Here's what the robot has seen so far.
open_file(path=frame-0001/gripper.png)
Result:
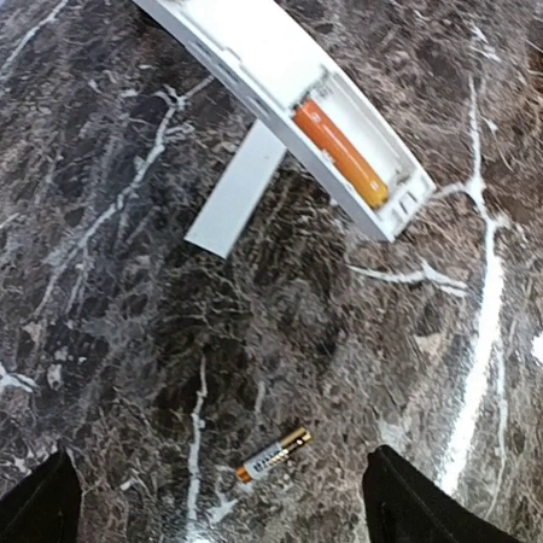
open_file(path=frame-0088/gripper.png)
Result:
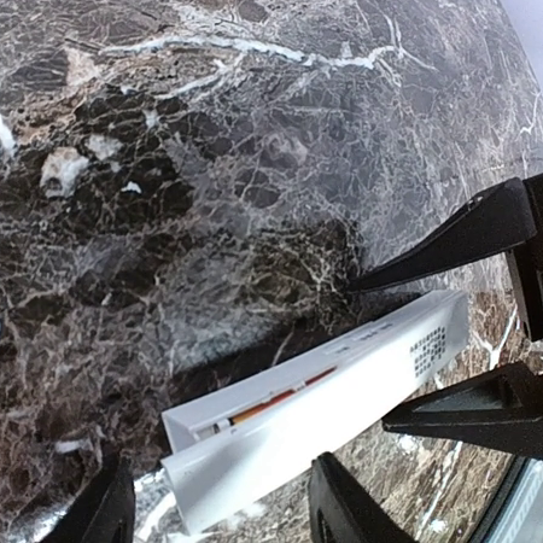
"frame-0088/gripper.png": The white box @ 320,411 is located 40 millimeters from the end effector's fingertips.
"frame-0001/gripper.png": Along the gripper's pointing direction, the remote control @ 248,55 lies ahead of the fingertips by 73 millimeters.
